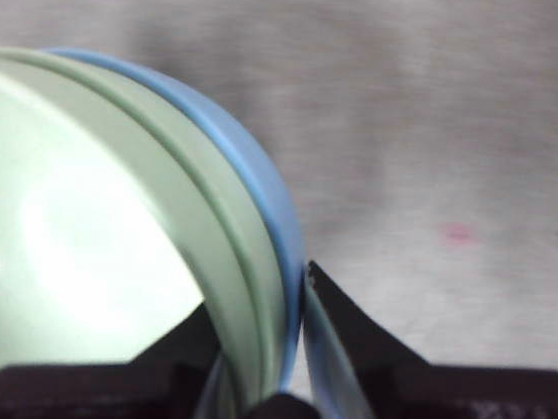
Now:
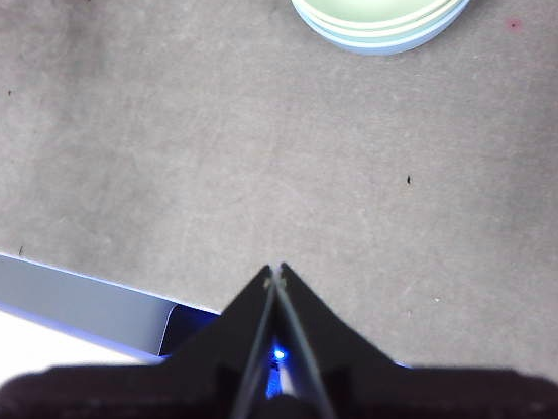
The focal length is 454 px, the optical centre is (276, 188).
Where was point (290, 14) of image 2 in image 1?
hidden
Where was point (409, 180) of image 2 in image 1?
out of view
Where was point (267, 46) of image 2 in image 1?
hidden
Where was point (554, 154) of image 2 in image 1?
out of view
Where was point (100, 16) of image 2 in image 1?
out of view
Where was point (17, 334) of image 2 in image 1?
out of view
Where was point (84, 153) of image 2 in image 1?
out of view
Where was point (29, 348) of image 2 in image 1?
out of view
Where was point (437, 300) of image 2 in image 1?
out of view
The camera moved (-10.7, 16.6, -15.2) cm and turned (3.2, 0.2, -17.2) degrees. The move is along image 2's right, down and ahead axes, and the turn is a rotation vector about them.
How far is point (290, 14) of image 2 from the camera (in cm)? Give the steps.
Same point in image 1: hidden, so can't triangulate
Depth ≈ 38.0 cm
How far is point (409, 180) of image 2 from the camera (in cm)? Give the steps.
Same point in image 1: out of view, so can't triangulate
Depth ≈ 33.7 cm
